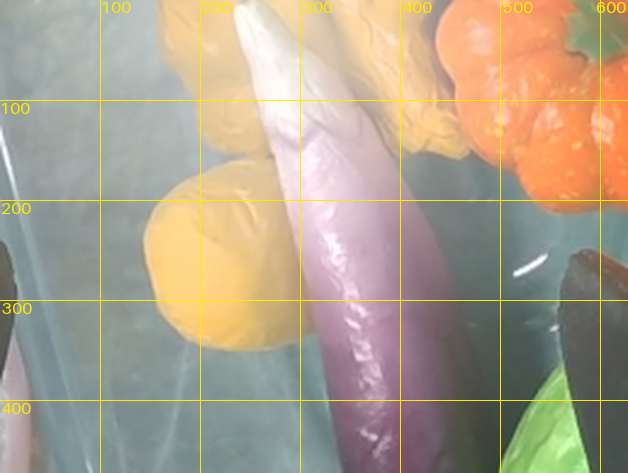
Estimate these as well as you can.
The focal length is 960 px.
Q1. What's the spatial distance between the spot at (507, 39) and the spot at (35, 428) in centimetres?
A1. About 30.1 cm

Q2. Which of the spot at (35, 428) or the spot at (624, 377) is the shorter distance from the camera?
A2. The spot at (624, 377)

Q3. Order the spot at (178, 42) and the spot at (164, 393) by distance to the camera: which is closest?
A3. The spot at (178, 42)

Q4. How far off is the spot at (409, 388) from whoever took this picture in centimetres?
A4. About 25.9 cm

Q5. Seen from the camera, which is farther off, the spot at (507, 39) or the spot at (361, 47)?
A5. The spot at (361, 47)

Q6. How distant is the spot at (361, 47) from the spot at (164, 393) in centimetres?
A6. About 17.8 cm

